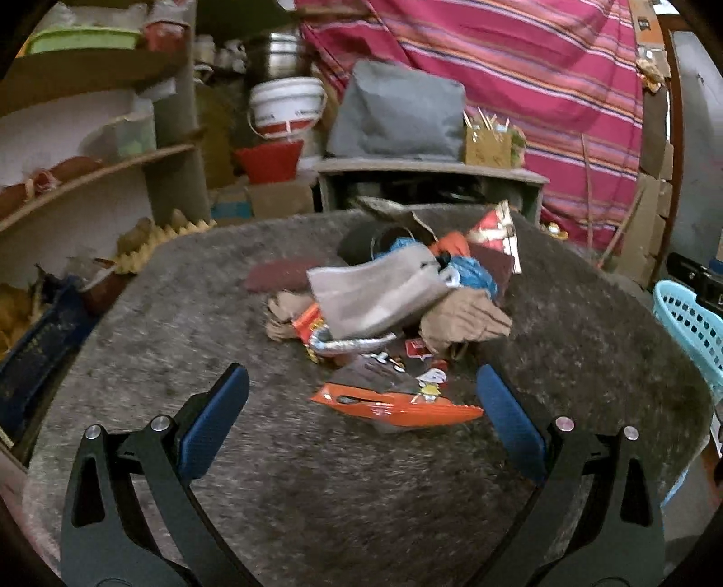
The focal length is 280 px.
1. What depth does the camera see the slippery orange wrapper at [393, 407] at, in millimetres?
129
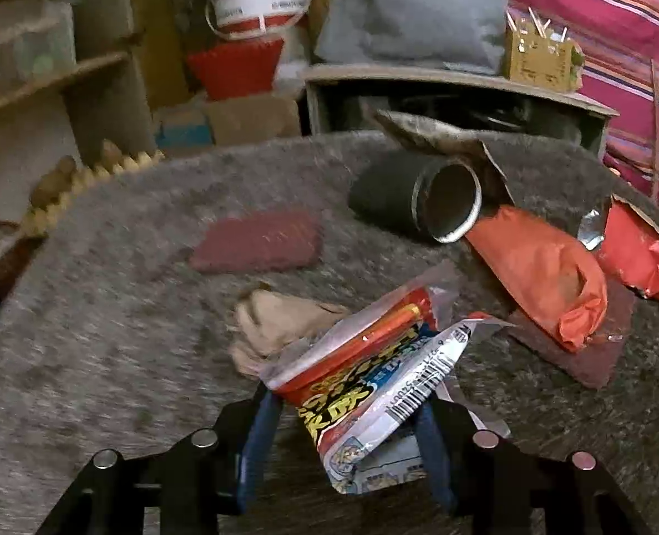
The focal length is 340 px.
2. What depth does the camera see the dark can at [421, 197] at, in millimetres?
205
